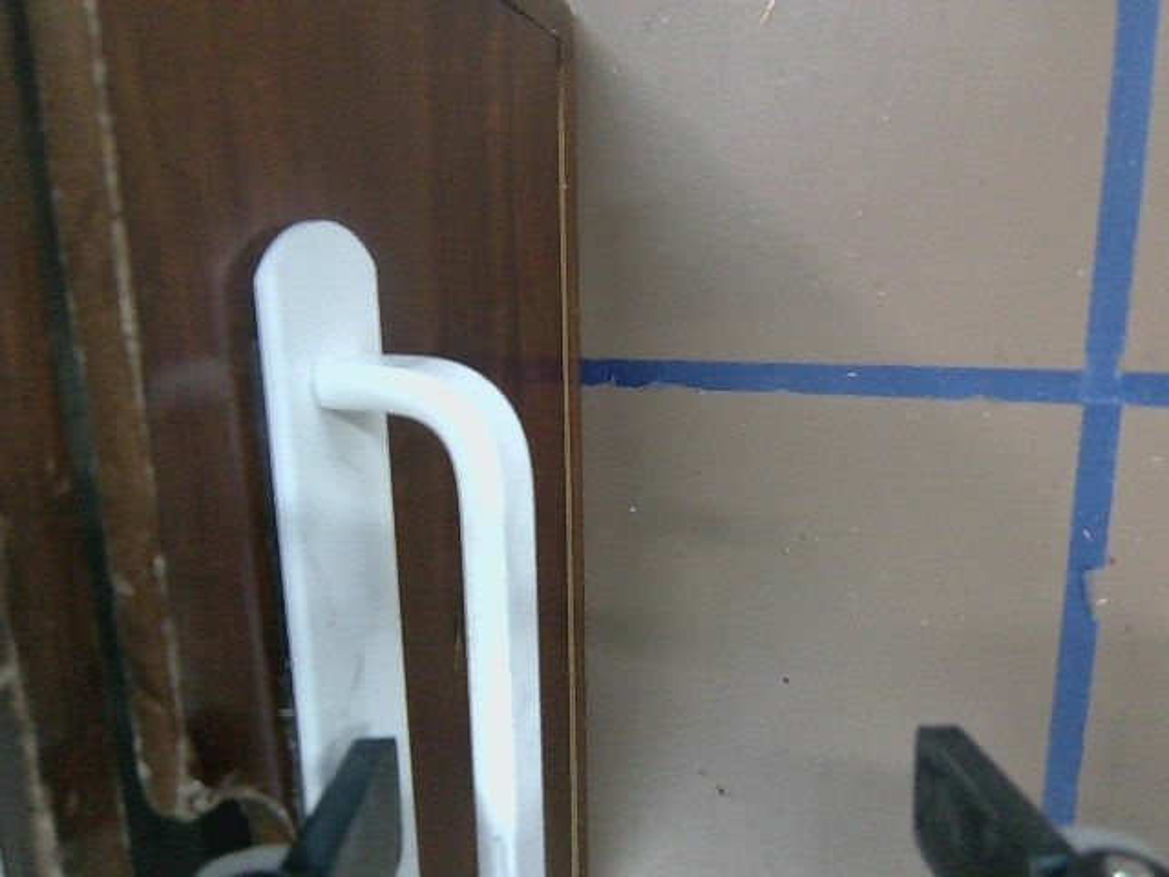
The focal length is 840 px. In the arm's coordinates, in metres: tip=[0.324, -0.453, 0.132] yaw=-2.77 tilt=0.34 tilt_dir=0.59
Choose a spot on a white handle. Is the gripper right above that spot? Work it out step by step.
White handle: pixel (331, 388)
Spot straight below the gripper: (755, 549)
Error right in the picture: about -0.041 m
Error up in the picture: about 0.072 m
Picture right, in the arm's axes = (cos(yaw), sin(yaw)) = (cos(-2.77), sin(-2.77)) = (-0.932, -0.363)
Picture up, in the arm's axes = (-sin(yaw), cos(yaw)) = (0.363, -0.932)
Move = error right * picture right + error up * picture up = -0.041 * (-0.932, -0.363) + 0.072 * (0.363, -0.932) = (0.064, -0.052) m
Goal = tip + move = (0.324, -0.453) + (0.064, -0.052) = (0.388, -0.505) m
Distance to move = sqrt(0.064^2 + (-0.052)^2) = 0.082 m
Lined up (within 0.02 m)? 0.082 >= 0.02, so no
